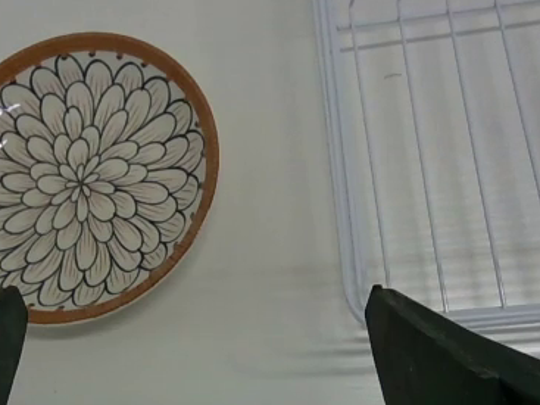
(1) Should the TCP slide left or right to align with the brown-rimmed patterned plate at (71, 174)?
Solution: Left.
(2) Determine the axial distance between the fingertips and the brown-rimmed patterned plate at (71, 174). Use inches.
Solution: 8 in.
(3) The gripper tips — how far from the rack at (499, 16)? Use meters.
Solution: 0.34 m.
